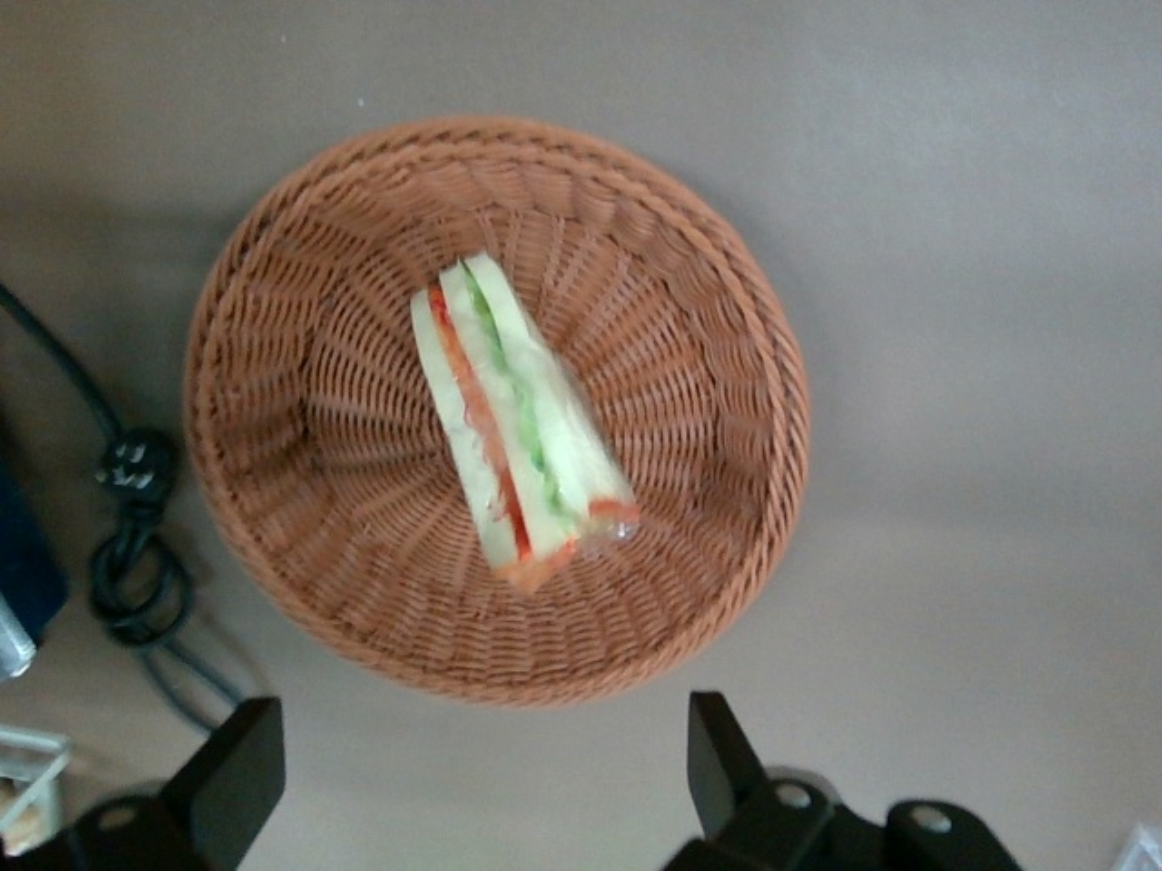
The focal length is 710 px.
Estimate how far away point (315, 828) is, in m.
0.508
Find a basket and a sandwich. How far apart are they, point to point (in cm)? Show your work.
Basket: pixel (763, 363), depth ≈ 30.7 cm
Sandwich: pixel (518, 427), depth ≈ 27.5 cm
Offset across the image ≈ 10.7 cm
Depth offset = 30.7 - 27.5 = 3.2 cm
Straight-line distance = √(offset across the image² + depth offset²) = √(10.7² + 3.2²) = 11.2 cm
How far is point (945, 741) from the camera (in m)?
0.442
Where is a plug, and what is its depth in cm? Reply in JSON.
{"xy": [137, 472], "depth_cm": 37.8}
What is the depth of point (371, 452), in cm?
37.5
